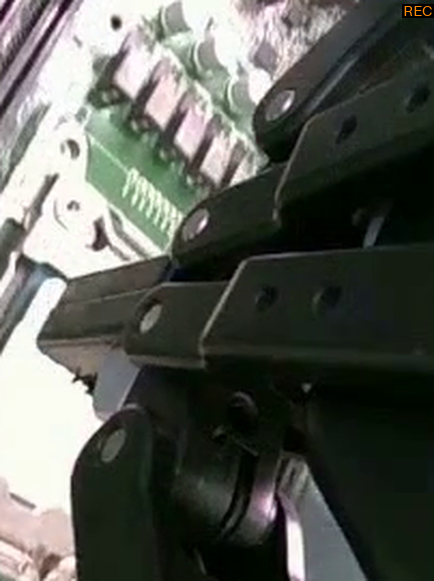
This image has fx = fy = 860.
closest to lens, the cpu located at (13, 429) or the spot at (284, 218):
The spot at (284, 218)
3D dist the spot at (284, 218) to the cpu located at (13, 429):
9.3 centimetres
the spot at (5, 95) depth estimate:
17.9 centimetres
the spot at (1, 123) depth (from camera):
18.0 centimetres
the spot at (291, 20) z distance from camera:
24.1 centimetres
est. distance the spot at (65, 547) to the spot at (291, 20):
15.1 centimetres
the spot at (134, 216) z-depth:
20.7 centimetres
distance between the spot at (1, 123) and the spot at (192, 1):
5.8 centimetres
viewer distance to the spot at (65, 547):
18.6 centimetres
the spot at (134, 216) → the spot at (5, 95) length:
4.3 centimetres
